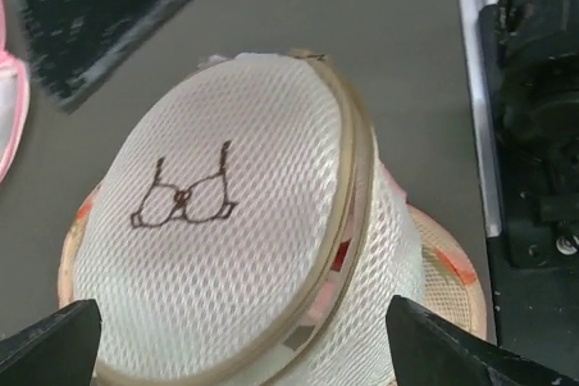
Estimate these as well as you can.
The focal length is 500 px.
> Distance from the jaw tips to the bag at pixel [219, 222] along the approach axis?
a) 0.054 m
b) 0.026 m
a
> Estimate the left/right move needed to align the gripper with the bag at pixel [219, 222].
Left 0.008 m.
